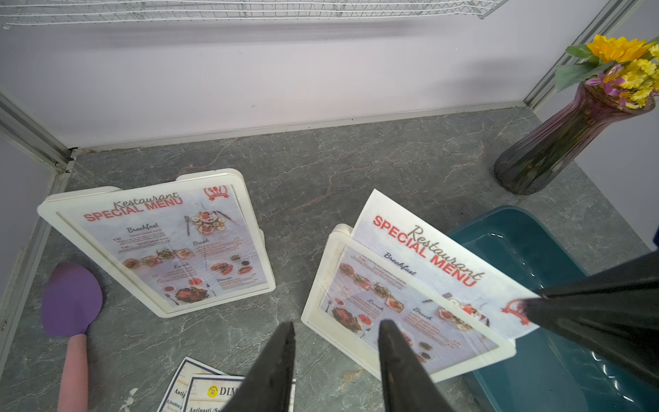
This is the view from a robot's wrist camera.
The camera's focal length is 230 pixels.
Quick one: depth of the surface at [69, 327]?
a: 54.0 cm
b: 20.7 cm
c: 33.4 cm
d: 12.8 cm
c: 33.4 cm
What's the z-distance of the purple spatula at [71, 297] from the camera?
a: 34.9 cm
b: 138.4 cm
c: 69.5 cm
a: 34.9 cm
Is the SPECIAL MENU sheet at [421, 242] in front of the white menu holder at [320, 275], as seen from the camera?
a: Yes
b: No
a: Yes
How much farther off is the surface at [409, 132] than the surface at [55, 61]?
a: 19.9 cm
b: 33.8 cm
a: 19.9 cm
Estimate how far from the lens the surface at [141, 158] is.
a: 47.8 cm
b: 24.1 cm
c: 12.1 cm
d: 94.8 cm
a: 47.8 cm
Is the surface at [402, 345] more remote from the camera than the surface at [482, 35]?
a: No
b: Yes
a: No
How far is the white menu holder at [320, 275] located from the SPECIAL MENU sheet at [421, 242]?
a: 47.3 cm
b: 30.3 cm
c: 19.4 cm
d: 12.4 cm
d: 12.4 cm
